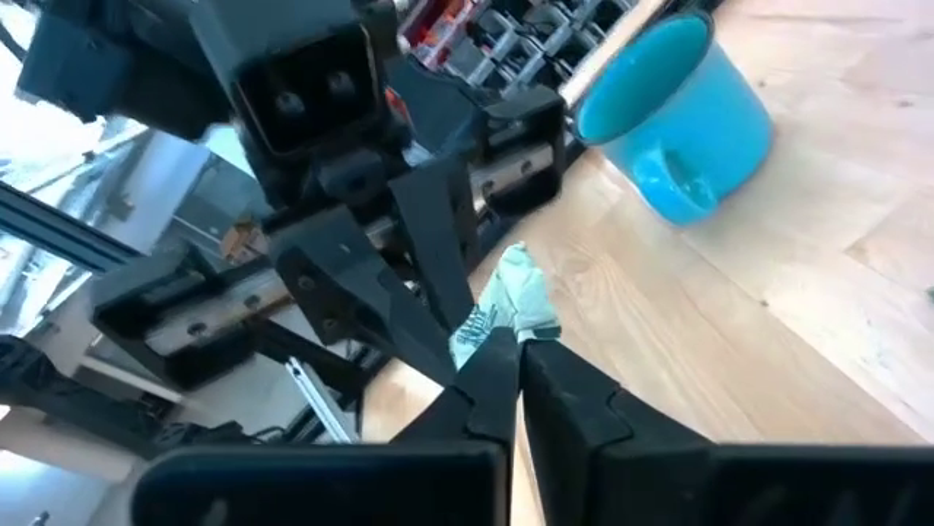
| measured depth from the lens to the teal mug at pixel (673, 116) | 284 millimeters |
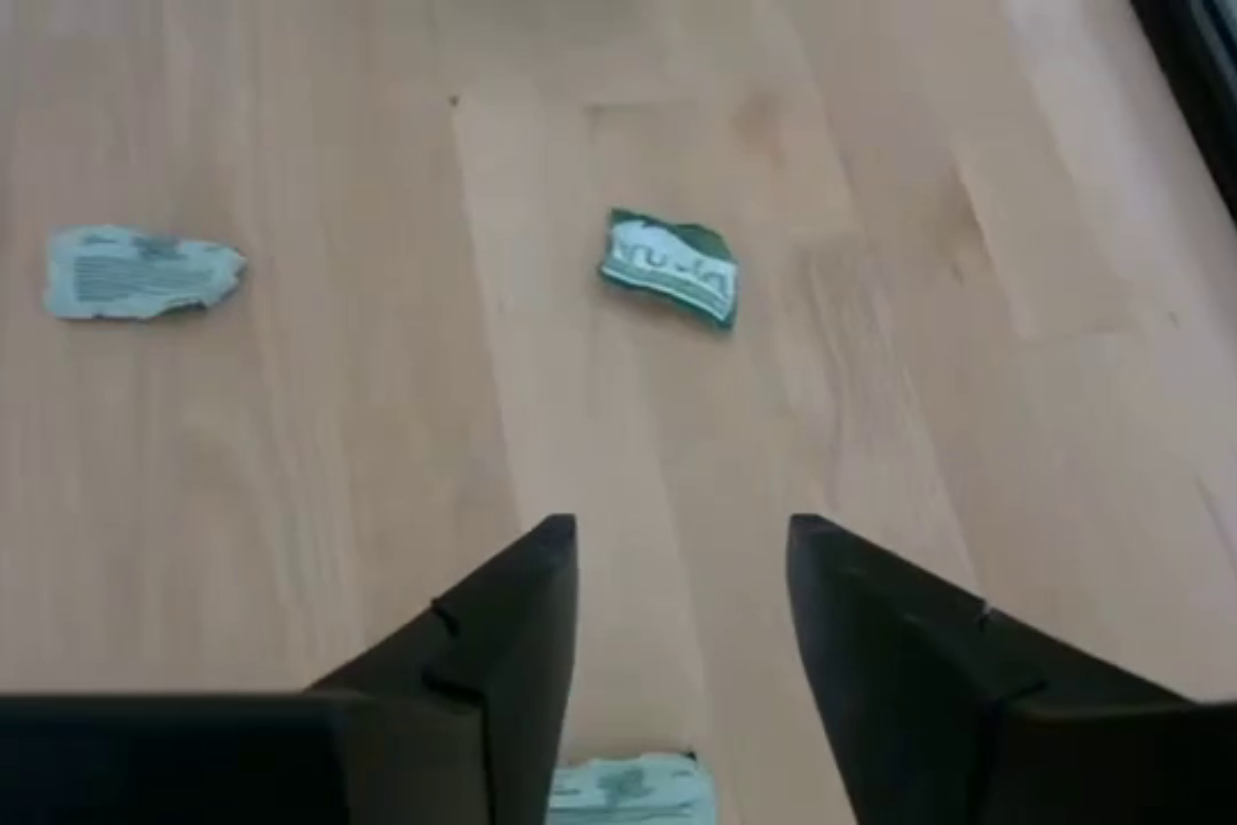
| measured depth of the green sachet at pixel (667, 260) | 245 millimeters |
